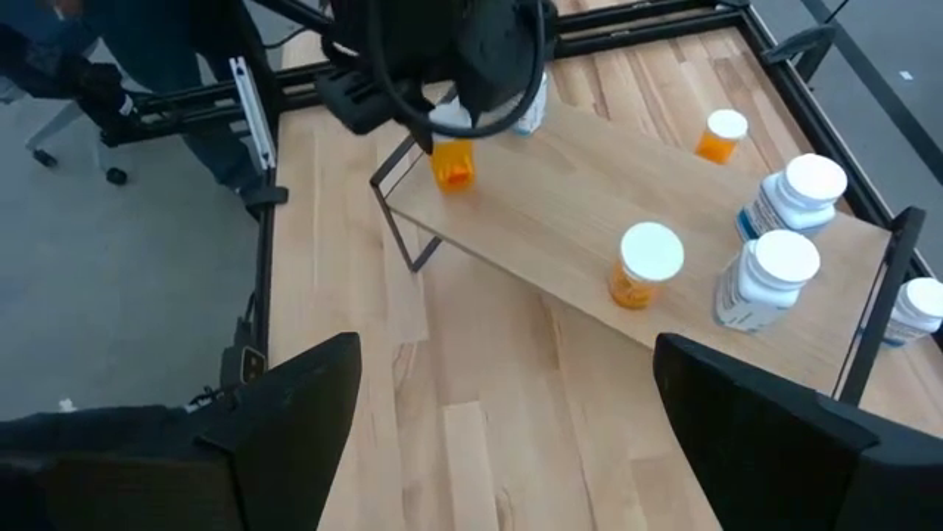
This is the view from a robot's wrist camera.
To guide a person at the camera from the white bottle located at 774,266 to the orange-bodied bottle located at 447,152, do I say go right or left? -> left
Wedging a spacer between the white bottle located at 774,266 and the orange-bodied bottle located at 447,152, should it be placed just right or left of the orange-bodied bottle located at 447,152 in the image? -> right
